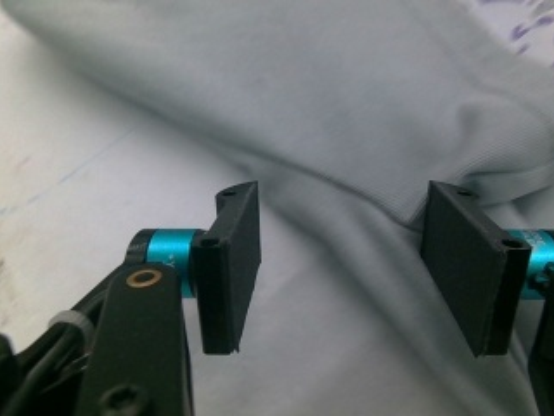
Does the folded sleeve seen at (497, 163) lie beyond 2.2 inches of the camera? Yep.
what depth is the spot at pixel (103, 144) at Approx. 5.8 inches.
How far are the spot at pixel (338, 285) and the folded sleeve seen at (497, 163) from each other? Approx. 2.2 inches.
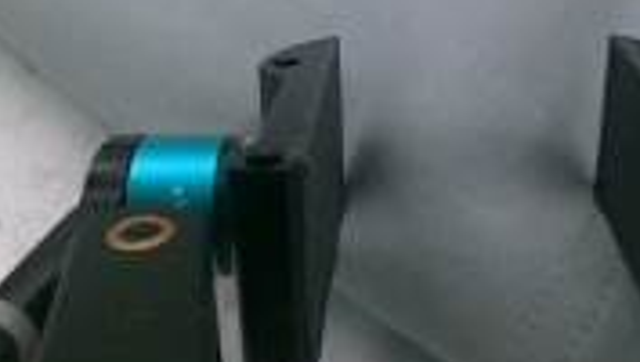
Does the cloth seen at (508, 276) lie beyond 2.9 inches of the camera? Yep.
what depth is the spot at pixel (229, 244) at Approx. 3.2 inches.
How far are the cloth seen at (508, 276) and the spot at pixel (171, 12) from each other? Approx. 2.5 inches.
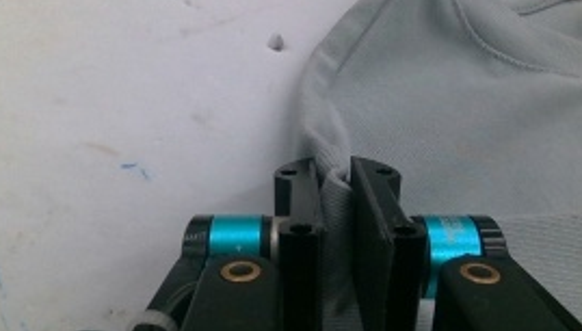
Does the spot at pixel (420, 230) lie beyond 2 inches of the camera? Yep.
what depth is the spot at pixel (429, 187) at Approx. 4.0 inches.
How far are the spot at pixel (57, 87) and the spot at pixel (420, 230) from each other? Approx. 3.9 inches.
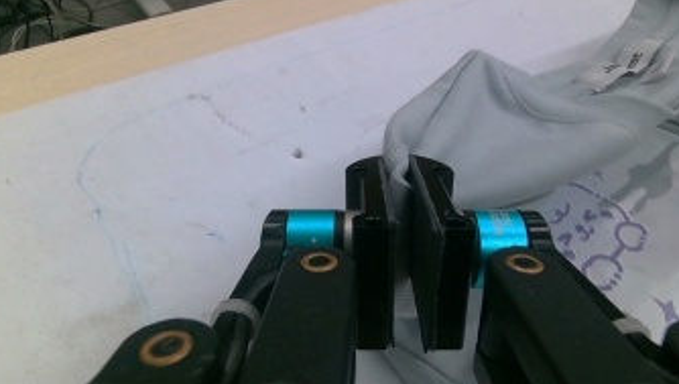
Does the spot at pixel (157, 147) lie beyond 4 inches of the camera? Yep.
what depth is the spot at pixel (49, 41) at Approx. 48.2 inches.
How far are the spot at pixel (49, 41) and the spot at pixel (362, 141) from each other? Approx. 52.7 inches.
